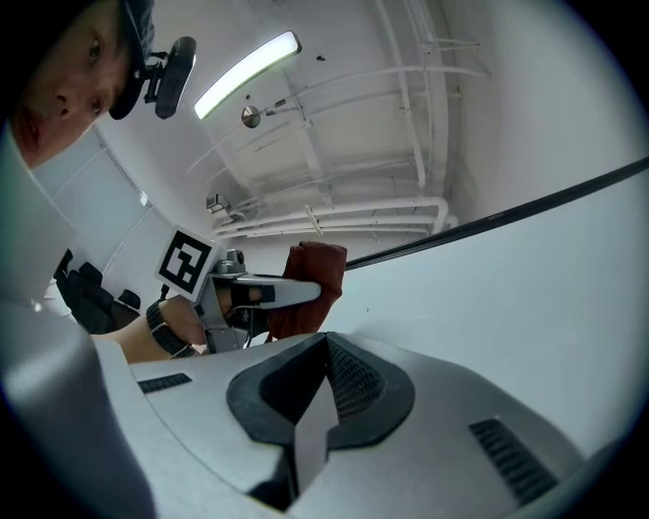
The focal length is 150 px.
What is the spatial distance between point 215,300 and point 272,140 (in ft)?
8.113

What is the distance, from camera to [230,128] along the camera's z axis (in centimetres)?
163.8

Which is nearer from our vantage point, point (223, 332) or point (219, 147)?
point (223, 332)

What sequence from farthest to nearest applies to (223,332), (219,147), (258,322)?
(219,147) > (258,322) > (223,332)

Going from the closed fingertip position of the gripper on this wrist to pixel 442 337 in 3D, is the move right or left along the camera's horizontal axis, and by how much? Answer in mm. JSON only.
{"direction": "right", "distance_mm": 132}

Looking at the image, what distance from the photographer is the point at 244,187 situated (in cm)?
245.3

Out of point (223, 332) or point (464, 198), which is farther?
point (464, 198)

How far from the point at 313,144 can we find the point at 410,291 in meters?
2.085

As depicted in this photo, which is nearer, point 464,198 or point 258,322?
point 258,322

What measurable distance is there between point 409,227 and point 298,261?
1613 mm

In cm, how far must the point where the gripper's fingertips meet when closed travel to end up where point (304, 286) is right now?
7.3

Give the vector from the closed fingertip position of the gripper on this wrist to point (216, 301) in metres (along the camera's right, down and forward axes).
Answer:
(-0.102, -0.010, 0.023)

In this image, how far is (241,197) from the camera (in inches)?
105.62

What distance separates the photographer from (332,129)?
5.045 ft

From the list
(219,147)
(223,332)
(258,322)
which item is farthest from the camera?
(219,147)

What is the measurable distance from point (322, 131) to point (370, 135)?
58.6 centimetres

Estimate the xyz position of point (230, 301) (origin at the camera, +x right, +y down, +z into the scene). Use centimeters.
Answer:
(-10.5, 4.7, 14.8)

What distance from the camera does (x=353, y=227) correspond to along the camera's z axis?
5.446 feet

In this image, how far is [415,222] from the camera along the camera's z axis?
1350 mm

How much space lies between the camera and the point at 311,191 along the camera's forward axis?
89.80 inches

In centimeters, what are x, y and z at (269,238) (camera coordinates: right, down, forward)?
(-93.1, -31.2, 237.5)

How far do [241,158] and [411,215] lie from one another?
8.699 feet

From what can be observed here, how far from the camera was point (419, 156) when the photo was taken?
1.140m

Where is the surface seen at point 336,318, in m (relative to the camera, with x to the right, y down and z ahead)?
(0.016, 0.105, 0.254)

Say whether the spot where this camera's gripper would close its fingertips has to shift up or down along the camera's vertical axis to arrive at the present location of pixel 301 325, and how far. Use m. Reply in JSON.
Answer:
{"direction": "down", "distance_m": 0.029}

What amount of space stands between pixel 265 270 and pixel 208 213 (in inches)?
63.67

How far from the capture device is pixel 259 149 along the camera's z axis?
172.4 cm
